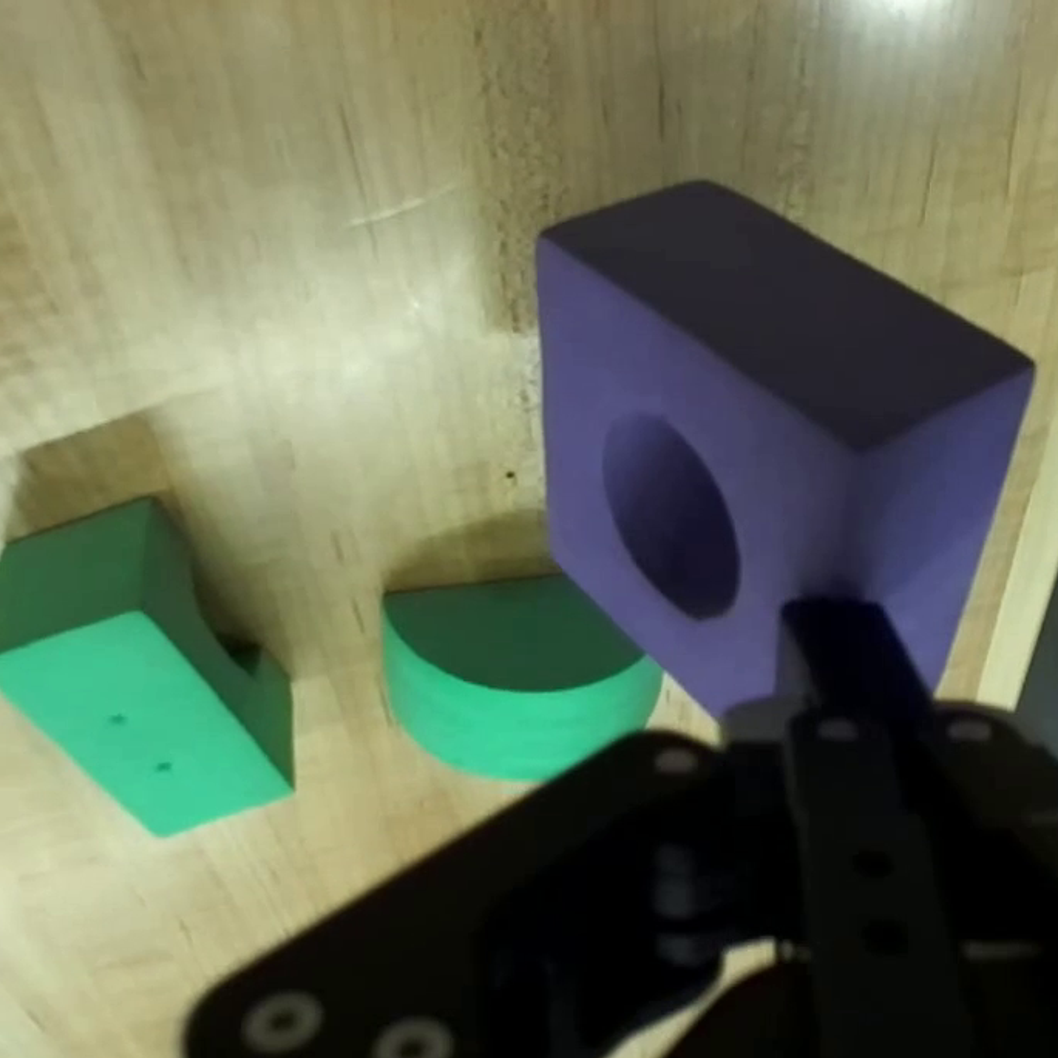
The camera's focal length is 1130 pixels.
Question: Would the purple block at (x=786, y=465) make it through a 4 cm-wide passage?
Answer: nope

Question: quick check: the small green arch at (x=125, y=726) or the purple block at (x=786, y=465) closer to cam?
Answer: Looks like the purple block.

